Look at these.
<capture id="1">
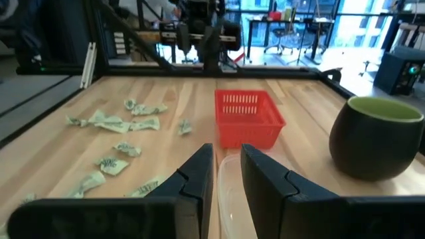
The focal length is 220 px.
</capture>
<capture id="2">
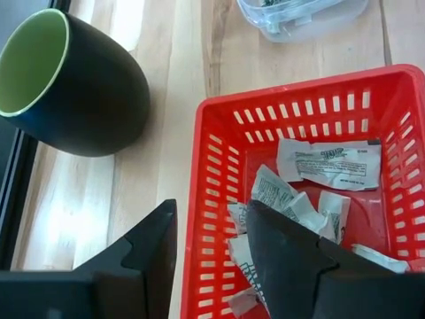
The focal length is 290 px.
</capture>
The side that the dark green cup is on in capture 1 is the right.
